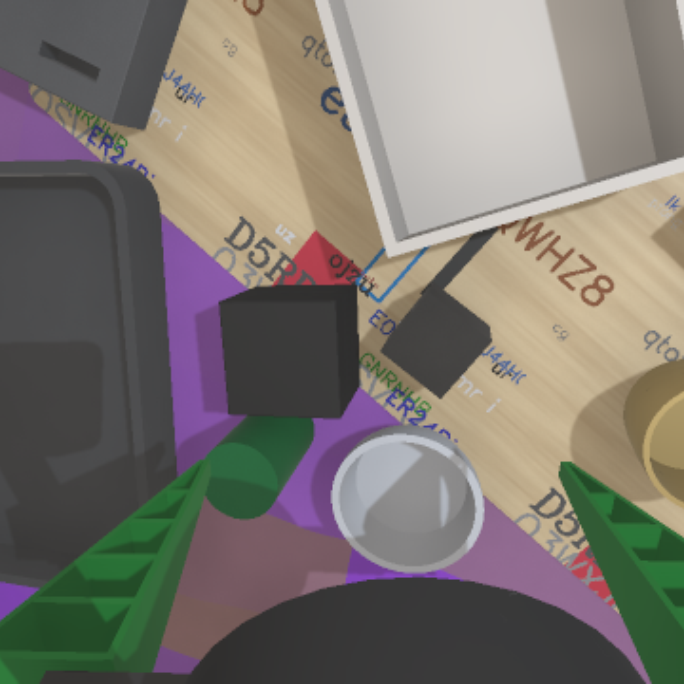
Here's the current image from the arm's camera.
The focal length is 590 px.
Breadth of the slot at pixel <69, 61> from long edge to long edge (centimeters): 0.6 cm
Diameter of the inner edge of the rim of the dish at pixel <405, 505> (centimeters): 5.7 cm
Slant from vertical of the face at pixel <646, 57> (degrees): 0 degrees
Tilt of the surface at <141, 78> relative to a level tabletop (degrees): 90 degrees
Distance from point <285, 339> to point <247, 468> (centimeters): 5.1 cm
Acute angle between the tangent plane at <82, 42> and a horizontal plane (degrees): 0 degrees
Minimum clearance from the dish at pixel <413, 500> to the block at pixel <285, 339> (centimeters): 1.8 cm
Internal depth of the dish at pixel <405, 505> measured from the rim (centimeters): 2.0 cm
